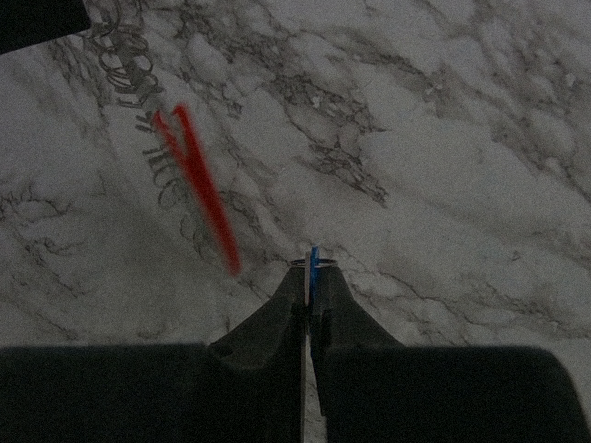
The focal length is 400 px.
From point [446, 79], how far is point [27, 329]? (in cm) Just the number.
33.7
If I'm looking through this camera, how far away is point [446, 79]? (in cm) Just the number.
29.5
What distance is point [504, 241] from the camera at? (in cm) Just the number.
28.0
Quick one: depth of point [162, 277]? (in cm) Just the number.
27.4
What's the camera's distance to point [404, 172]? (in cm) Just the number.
28.6
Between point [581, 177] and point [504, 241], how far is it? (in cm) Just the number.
8.3
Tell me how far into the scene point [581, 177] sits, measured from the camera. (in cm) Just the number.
28.7
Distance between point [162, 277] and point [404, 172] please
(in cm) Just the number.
18.3
